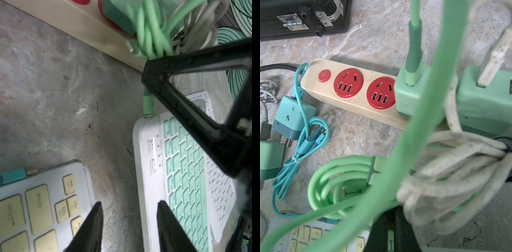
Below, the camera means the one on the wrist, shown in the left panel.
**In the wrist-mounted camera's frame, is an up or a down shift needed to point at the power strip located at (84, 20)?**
up

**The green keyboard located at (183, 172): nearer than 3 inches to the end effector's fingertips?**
No

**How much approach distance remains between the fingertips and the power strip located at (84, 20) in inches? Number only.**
4.2

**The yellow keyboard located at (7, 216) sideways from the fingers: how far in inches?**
left by 3.2

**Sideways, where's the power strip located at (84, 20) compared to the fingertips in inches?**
left by 1.7

